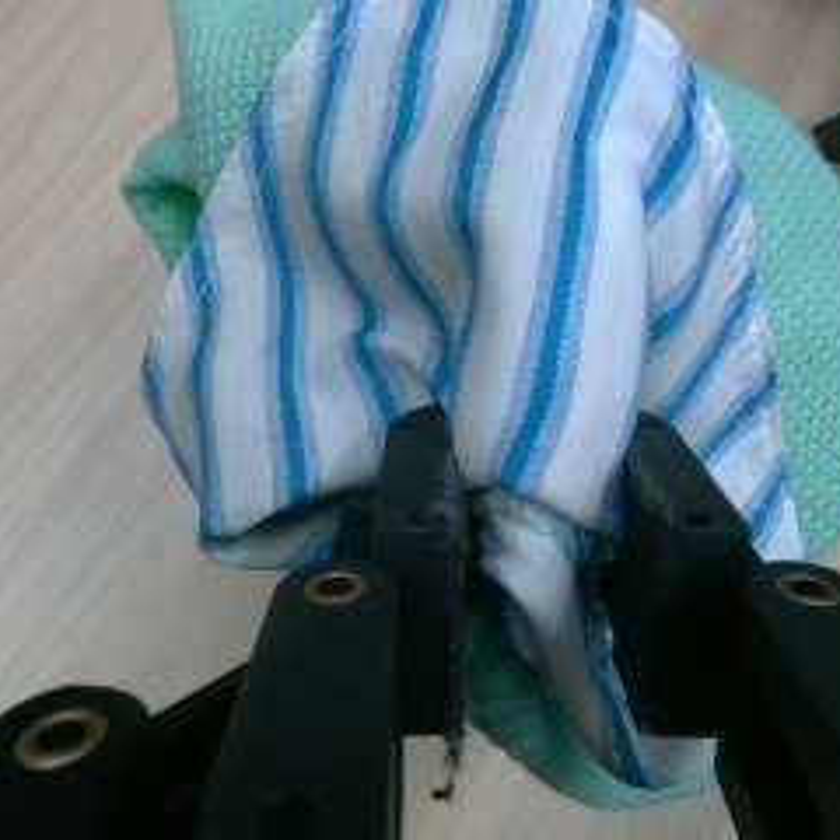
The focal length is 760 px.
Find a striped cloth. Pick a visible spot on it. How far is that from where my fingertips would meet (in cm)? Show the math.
Where the fingertips would meet: pixel (527, 463), depth ≈ 11.2 cm
Striped cloth: pixel (470, 250), depth ≈ 8.9 cm
Ahead = object depth - fingertip depth = 8.9 - 11.2 = -2.3 cm
Right of the fingertips ≈ -0.9 cm
Down from the fingertips ≈ -2.6 cm
Distance = √(ahead² + right² + down²) = √((-2.3)² + (-0.9)² + (-2.6)²) = 3.6 cm
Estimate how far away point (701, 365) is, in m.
0.097
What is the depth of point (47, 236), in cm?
23.6
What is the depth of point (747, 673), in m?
0.070
